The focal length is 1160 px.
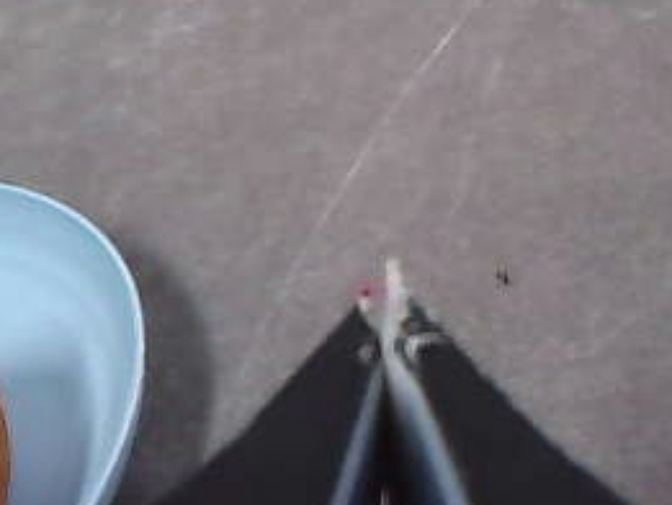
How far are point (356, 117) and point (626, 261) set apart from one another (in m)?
0.11

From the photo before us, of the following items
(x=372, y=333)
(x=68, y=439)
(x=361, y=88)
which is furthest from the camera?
(x=361, y=88)

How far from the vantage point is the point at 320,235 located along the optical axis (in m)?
0.34

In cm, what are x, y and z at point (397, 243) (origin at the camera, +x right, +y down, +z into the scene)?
(1.7, -0.3, 32.7)

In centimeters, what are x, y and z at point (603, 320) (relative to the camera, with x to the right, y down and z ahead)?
(6.7, 1.7, 29.0)

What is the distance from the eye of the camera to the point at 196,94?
40.7cm

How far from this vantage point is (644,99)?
0.35 metres

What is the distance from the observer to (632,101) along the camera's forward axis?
0.35m

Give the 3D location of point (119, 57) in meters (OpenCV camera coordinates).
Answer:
(-0.082, -0.073, 0.436)

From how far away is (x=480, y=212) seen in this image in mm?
330

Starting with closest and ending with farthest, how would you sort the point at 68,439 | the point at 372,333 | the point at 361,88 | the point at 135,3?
the point at 372,333, the point at 68,439, the point at 361,88, the point at 135,3

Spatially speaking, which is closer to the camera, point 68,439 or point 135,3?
point 68,439

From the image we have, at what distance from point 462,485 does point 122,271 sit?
0.22 metres

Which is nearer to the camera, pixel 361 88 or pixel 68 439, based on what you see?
pixel 68 439

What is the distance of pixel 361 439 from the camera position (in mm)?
104

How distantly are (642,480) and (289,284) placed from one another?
0.11 metres

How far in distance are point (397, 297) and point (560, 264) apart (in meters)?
0.18

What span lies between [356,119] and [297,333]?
9.4 centimetres

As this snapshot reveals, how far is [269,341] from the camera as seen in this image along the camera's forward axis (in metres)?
0.31

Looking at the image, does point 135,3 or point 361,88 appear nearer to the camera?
point 361,88

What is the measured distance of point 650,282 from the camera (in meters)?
0.30

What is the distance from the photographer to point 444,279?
12.32 inches

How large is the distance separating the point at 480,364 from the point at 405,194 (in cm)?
7.1
